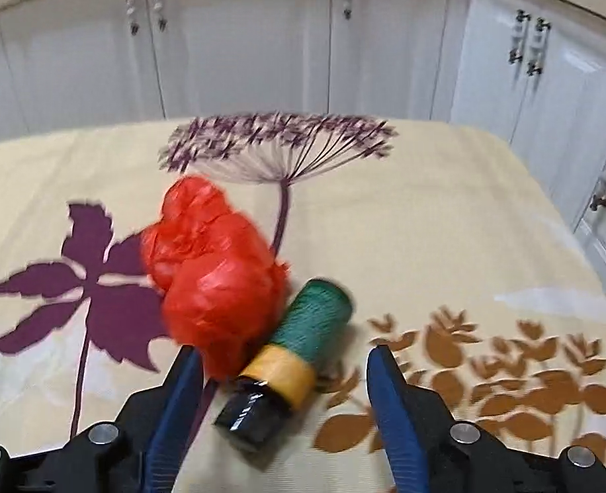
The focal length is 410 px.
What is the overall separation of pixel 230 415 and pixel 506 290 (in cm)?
14.4

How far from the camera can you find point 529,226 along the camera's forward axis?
22.1 cm

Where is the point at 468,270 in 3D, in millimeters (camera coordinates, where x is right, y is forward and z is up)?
(85, 196, -12)

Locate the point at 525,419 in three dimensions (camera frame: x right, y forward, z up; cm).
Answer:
(9.1, 13.7, -6.9)

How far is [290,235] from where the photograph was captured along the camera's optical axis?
21.7 centimetres

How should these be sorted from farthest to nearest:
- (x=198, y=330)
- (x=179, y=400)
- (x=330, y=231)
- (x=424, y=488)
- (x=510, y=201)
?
1. (x=510, y=201)
2. (x=330, y=231)
3. (x=198, y=330)
4. (x=179, y=400)
5. (x=424, y=488)

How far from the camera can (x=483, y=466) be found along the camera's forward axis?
66 millimetres

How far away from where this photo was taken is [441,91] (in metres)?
1.038

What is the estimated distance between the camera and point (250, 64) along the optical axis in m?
0.963

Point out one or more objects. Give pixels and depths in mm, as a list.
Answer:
- green bottle [292,364]: 137 mm
- red plastic bag [212,278]: 138 mm

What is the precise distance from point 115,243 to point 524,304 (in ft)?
0.721

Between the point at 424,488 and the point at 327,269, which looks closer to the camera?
the point at 424,488

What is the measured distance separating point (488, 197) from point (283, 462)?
0.200m

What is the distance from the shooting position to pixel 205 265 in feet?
0.468

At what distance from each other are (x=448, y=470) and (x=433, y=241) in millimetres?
155

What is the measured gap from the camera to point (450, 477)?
0.226 feet

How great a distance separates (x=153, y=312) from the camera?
0.588 feet

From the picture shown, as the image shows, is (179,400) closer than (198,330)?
Yes
